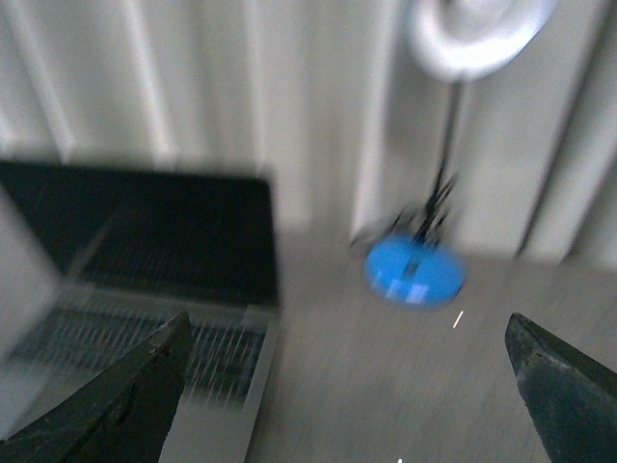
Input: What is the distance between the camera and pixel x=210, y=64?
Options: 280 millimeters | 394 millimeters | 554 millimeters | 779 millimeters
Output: 554 millimeters
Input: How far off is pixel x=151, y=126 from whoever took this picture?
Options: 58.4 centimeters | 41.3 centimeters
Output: 58.4 centimeters
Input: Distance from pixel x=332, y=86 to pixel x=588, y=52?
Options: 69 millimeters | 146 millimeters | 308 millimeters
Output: 308 millimeters
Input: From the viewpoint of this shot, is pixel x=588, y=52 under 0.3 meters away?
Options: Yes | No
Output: No
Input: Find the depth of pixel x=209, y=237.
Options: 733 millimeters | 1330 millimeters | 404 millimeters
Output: 404 millimeters
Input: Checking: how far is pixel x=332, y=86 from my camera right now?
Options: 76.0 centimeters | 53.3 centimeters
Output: 53.3 centimeters
